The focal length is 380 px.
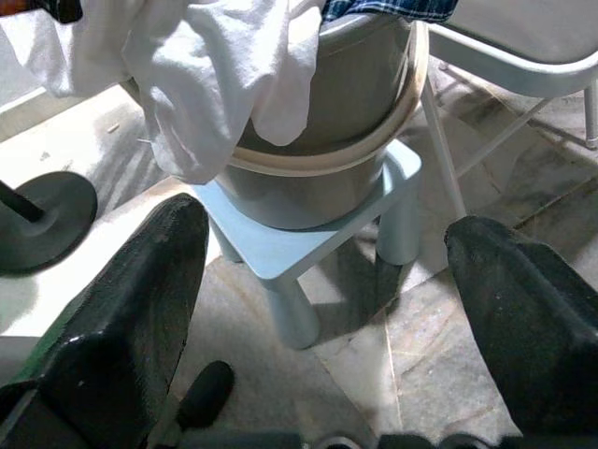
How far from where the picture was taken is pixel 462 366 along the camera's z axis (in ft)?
2.18

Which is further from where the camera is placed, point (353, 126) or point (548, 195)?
point (548, 195)

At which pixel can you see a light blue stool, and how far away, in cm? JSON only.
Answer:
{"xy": [309, 245], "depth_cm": 51.6}

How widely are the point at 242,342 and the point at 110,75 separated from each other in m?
0.60

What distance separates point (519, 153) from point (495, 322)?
942 mm

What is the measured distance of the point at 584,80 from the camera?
43.8 cm

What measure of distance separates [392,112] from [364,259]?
0.47 metres

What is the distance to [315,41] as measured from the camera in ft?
0.79

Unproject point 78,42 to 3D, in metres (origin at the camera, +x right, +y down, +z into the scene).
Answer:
(-0.134, -0.108, 0.232)

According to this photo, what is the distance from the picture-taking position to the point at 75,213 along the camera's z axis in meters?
0.97

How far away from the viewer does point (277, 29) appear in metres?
0.23

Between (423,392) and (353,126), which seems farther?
(423,392)

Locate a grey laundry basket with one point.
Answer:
(355, 178)

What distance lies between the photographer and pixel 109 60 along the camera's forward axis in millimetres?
248

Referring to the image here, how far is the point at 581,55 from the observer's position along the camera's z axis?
436 mm

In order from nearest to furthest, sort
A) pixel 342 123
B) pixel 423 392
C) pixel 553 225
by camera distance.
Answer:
pixel 342 123, pixel 423 392, pixel 553 225

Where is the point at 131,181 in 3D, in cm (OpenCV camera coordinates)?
(-44.6, -10.1, 102.1)

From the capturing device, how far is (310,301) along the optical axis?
0.77 meters

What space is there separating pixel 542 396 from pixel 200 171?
0.816 ft
